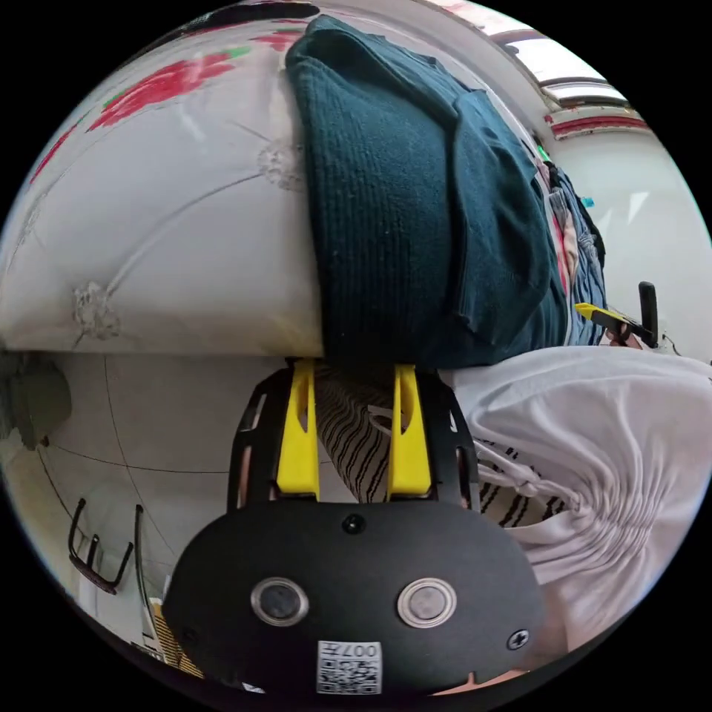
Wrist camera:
Question: Find the distance between the spot at (403, 182) and the camera. Measure in inches. Return JSON.
Answer: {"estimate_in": 2.9}

Question: How far back from the lens is the spot at (436, 427)? Measure in inches. Return JSON.
Answer: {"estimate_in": 3.2}

Question: How far does the spot at (359, 211) lie from the point of view of this shot? Measure in inches. Return JSON.
Answer: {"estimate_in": 2.7}

Question: what is distance of the spot at (498, 305) to the camera
Measure in inches. Return JSON.
Answer: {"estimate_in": 4.8}

Question: Checking: how far is the spot at (202, 387) from my camera right now? Measure in inches. Return JSON.
Answer: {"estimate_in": 25.9}

Question: Judge whether the spot at (454, 245) lies more than 2 inches away from the camera. Return JSON.
Answer: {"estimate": true}

Question: what is distance of the spot at (188, 440) to the camera
Measure in inches. Return JSON.
Answer: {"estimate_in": 24.6}

